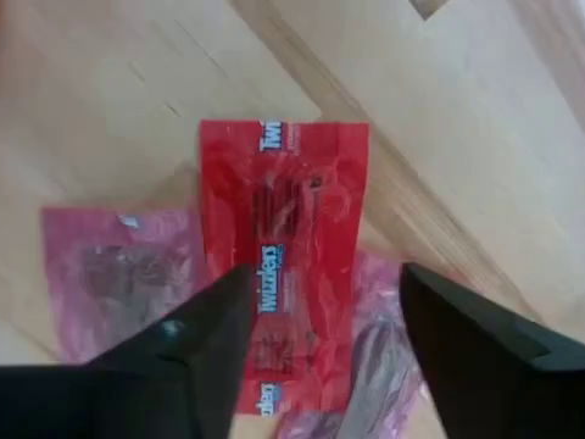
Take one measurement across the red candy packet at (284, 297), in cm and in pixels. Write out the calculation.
Actual span ≈ 10.3 cm
Endpoints: (284, 123), (284, 411)
Apparent span = 411 − 123 = 288 px
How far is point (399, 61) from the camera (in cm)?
13.2
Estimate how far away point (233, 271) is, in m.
0.098
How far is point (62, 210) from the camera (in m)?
0.134
